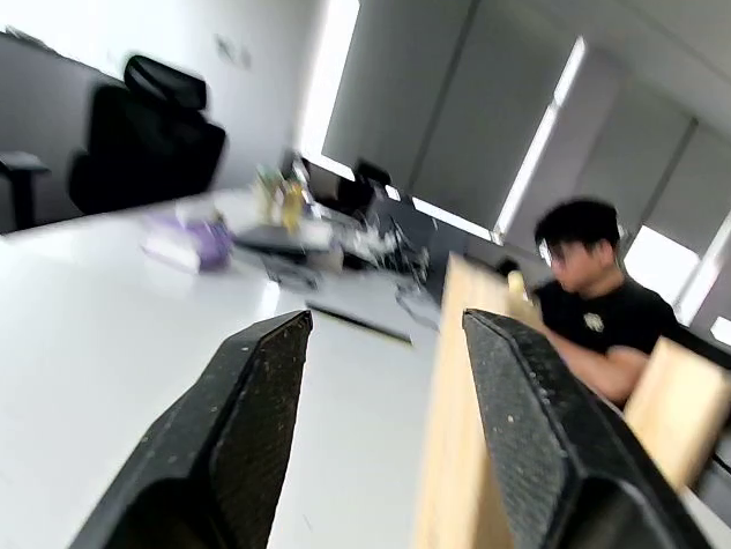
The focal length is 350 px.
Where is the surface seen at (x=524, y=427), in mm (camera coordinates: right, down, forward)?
(28, 27, 59)

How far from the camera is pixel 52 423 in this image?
25.7 cm

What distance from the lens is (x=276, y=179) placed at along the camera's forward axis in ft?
3.853

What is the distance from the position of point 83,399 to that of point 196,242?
0.345m

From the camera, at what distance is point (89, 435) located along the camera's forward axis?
260 mm

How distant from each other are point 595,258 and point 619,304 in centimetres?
15.0

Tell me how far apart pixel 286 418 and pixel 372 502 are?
0.897 feet

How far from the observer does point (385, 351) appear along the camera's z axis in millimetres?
593

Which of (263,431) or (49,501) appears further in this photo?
(49,501)

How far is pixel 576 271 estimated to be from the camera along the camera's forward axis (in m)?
1.025

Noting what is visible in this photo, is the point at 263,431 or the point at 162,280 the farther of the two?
the point at 162,280

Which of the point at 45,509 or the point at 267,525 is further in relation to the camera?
the point at 45,509

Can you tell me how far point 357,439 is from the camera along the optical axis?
36.0 centimetres

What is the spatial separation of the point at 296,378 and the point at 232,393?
0.029 metres

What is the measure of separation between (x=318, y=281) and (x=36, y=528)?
635 mm

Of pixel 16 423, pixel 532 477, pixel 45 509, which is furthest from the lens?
pixel 16 423

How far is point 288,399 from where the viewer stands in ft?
0.264

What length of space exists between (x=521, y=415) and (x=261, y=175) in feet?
3.974

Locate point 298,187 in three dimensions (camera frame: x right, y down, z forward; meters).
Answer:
(-0.216, -0.279, 1.167)

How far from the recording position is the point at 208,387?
6.2 cm

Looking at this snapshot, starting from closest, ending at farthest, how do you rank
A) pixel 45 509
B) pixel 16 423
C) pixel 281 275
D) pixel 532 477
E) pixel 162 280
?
pixel 532 477 < pixel 45 509 < pixel 16 423 < pixel 162 280 < pixel 281 275

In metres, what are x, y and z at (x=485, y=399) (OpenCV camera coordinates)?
(0.028, 0.029, 0.078)

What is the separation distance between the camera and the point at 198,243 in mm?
595
